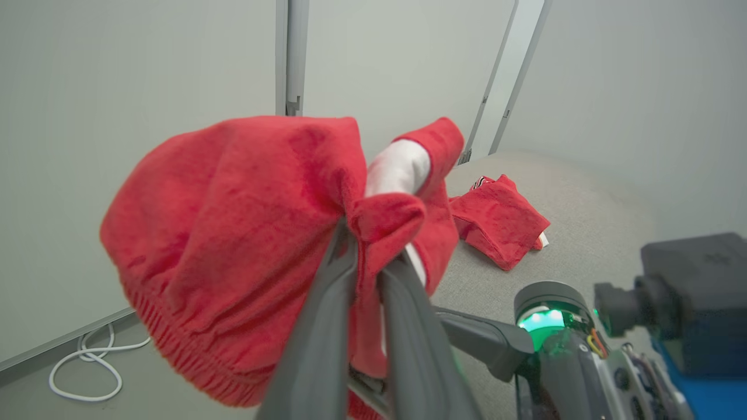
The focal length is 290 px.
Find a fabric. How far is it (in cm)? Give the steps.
Pixel: (502, 226)
Edge pixels: (469, 190), (526, 253)
Apparent span = sqrt((526 - 469)^2 + (253 - 190)^2) = 85 px
True span: about 13.2 cm
Distance from the camera = focal length * true span / apparent span = 290 * 13.2 / 85 = 45.0 cm
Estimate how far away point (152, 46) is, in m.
0.445
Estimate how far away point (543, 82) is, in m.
1.223
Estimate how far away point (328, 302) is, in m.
0.068
